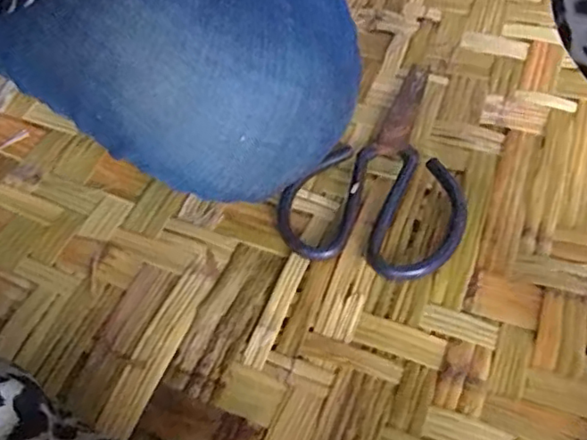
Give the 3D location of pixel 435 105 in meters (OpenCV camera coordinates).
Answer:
(0.101, -0.081, 0.417)

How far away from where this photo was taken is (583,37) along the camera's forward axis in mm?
218

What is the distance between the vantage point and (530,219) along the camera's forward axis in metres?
0.348

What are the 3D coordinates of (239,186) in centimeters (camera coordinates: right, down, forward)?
(-2.8, -1.7, 30.4)

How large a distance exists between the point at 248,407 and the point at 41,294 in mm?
141

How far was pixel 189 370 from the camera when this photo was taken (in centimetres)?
30.6

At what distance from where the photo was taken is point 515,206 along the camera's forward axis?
14.03 inches

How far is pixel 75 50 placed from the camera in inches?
12.08

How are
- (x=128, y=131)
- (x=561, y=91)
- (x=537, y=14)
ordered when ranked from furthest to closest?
(x=537, y=14)
(x=561, y=91)
(x=128, y=131)

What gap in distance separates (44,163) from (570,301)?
13.36 inches

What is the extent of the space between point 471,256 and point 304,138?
117mm

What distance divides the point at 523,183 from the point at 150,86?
0.761 ft

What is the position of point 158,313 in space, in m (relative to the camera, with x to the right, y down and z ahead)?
(-0.075, 0.052, 0.325)

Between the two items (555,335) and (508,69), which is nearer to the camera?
(555,335)

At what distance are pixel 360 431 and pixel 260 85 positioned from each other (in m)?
0.170

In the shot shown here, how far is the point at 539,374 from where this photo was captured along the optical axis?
28.7 centimetres

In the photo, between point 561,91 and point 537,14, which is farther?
point 537,14

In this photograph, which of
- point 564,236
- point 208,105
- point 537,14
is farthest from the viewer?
point 537,14

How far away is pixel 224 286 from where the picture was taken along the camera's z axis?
33.3 cm

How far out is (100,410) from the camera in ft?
0.971

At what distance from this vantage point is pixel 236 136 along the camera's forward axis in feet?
0.919

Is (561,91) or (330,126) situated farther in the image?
(561,91)

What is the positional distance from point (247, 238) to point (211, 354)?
77 millimetres
